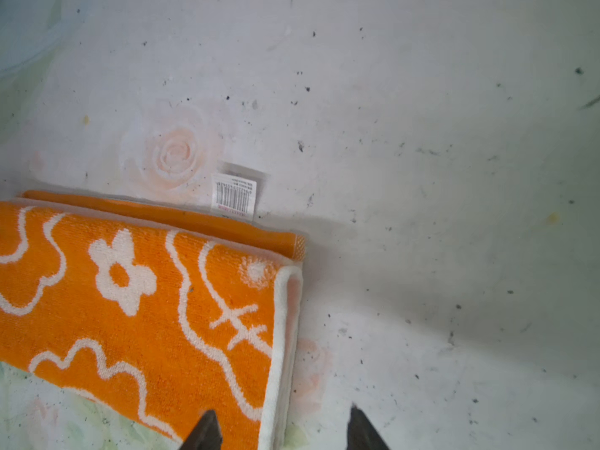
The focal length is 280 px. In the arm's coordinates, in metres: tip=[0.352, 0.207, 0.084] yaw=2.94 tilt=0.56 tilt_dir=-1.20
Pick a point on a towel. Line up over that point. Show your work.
Towel: pixel (140, 304)
Where the gripper would land: (321, 355)
Gap right in the image ≈ -0.112 m
Gap up in the image ≈ 0.026 m
Image right, in the arm's axes = (cos(yaw), sin(yaw)) = (cos(2.94), sin(2.94)) = (-0.980, 0.200)
Image up, in the arm's axes = (-sin(yaw), cos(yaw)) = (-0.200, -0.980)
Move = gap right · image right + gap up · image up = -0.112 · (-0.980, 0.200) + 0.026 · (-0.200, -0.980) = (0.105, -0.048) m
Target = tip + move = (0.352, 0.207) + (0.105, -0.048) = (0.457, 0.159) m
Distance to move = √(0.105² + (-0.048)²) = 0.115 m
Already lined up (within 0.02 m)? 0.115 ≥ 0.02, so no
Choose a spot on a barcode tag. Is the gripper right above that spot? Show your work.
Barcode tag: pixel (235, 191)
Where the gripper would land: (321, 355)
Gap right in the image ≈ -0.053 m
Gap up in the image ≈ 0.092 m
Image right, in the arm's axes = (cos(yaw), sin(yaw)) = (cos(2.94), sin(2.94)) = (-0.980, 0.200)
Image up, in the arm's axes = (-sin(yaw), cos(yaw)) = (-0.200, -0.980)
Move = gap right · image right + gap up · image up = -0.053 · (-0.980, 0.200) + 0.092 · (-0.200, -0.980) = (0.034, -0.101) m
Target = tip + move = (0.352, 0.207) + (0.034, -0.101) = (0.386, 0.106) m
Distance to move = √(0.034² + (-0.101)²) = 0.107 m
Lined up (within 0.02 m)? 0.107 ≥ 0.02, so no
